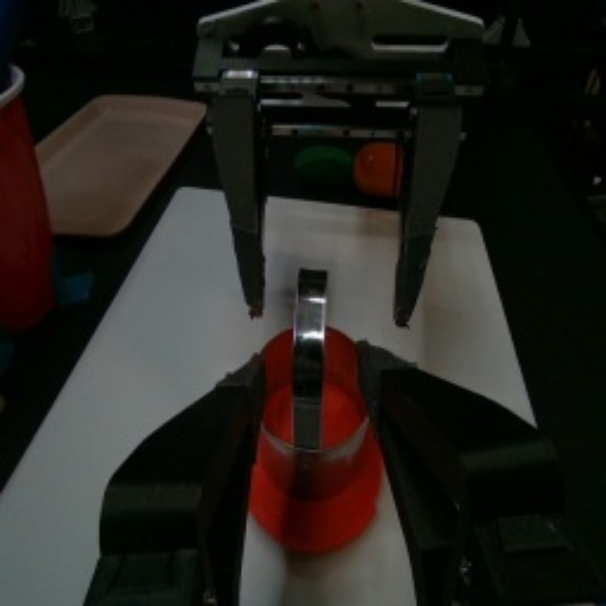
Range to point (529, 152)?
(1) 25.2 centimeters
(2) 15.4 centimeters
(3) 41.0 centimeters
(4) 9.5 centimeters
3
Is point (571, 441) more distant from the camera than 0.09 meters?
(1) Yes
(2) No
1
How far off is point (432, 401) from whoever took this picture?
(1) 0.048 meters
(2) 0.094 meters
2
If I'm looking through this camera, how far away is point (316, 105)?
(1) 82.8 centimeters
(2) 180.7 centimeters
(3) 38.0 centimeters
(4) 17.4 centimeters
4
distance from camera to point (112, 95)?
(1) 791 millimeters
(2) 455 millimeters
2
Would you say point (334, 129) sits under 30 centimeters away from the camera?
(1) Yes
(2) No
1
